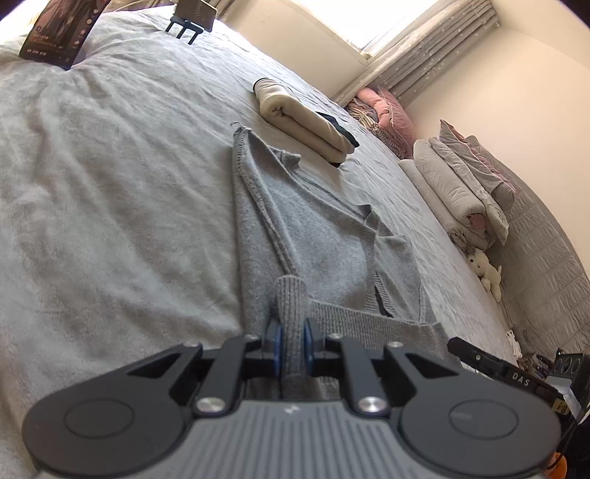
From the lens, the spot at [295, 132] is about 0.429 m away.
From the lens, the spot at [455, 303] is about 0.582 m away.
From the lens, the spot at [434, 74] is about 2.107 m away.
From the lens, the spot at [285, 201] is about 0.261 m away.
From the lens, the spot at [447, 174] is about 1.271 m away.
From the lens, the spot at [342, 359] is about 0.095 m away.
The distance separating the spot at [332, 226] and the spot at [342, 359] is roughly 0.205 m.
